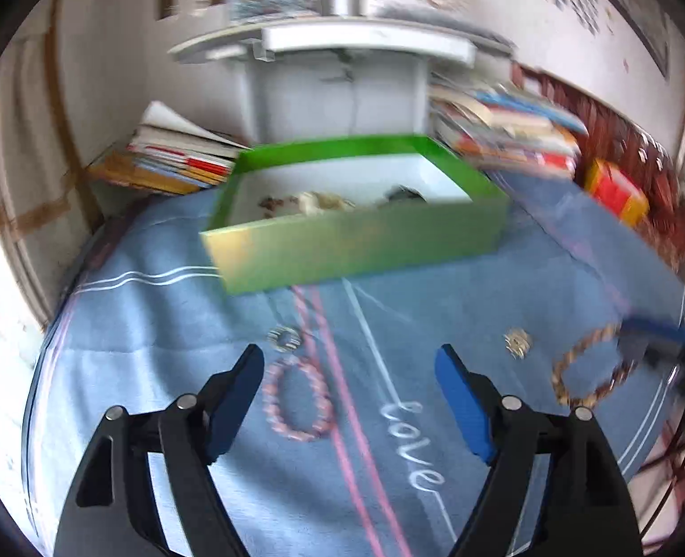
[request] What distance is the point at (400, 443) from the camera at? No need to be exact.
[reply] approx. 149 millimetres
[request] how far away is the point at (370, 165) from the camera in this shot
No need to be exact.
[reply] approx. 372 millimetres
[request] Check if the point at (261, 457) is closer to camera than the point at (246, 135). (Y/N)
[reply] Y
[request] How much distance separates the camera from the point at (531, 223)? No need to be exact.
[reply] approx. 315 millimetres
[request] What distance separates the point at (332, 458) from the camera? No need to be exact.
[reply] approx. 143 millimetres
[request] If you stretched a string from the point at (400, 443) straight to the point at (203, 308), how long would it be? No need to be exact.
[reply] approx. 199 millimetres
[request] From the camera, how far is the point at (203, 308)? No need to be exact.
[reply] approx. 231 millimetres
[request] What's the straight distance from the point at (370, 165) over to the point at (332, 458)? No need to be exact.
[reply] approx. 359 millimetres
